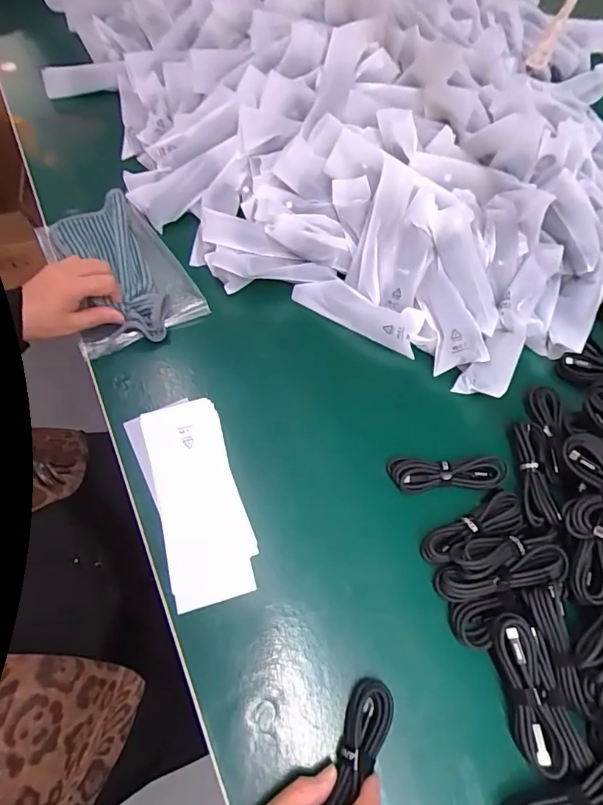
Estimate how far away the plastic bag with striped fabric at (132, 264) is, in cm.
54.3
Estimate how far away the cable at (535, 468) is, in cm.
45.7
